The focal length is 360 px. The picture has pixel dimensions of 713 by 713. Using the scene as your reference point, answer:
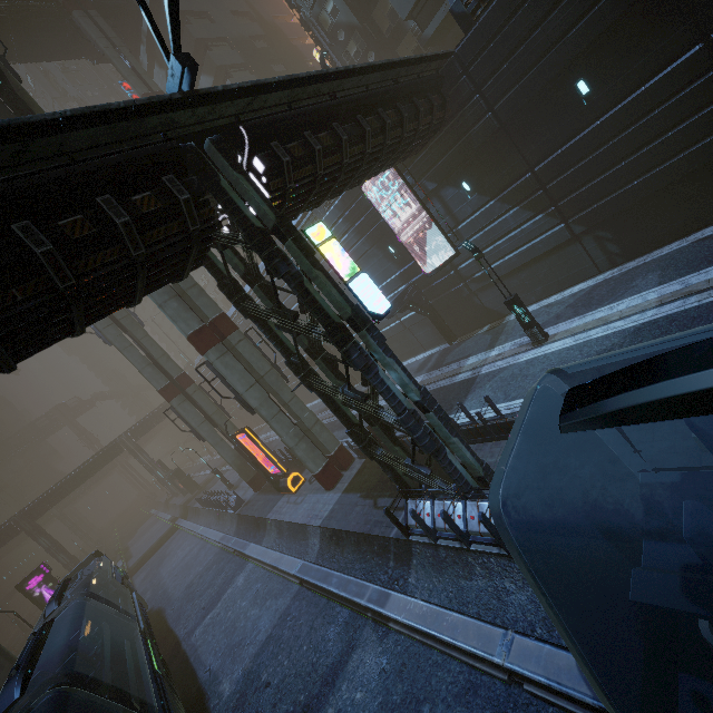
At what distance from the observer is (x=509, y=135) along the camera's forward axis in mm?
16109

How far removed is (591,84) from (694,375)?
659 inches

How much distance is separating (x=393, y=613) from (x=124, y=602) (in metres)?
18.6

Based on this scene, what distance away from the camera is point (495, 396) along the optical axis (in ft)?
48.1

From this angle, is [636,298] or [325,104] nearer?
[325,104]

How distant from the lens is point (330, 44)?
90.5ft

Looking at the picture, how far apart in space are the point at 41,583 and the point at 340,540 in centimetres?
3344

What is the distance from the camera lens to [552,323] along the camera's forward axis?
53.9ft

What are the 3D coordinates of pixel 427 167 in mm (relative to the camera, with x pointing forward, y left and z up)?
(18516, -3674, 9807)

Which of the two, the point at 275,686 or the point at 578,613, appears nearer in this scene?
the point at 578,613

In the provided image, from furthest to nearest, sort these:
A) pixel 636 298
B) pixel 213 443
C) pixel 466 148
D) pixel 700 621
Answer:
pixel 213 443 > pixel 466 148 > pixel 636 298 > pixel 700 621

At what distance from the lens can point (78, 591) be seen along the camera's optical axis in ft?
74.9

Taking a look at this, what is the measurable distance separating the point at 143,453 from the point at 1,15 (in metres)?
47.9

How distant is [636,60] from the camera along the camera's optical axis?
12.6 metres

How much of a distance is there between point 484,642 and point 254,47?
52640mm

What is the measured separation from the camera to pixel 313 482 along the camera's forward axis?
20500 mm

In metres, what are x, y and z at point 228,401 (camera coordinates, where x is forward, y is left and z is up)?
(56.09, 20.07, -7.10)

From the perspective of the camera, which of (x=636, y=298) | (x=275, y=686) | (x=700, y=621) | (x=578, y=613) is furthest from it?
(x=636, y=298)

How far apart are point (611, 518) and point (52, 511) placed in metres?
95.9

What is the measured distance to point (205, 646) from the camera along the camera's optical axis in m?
16.3

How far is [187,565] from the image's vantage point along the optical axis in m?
27.5

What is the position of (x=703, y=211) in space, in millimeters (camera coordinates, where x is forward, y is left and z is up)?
(13930, -13560, 5681)

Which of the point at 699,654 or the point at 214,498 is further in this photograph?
the point at 214,498
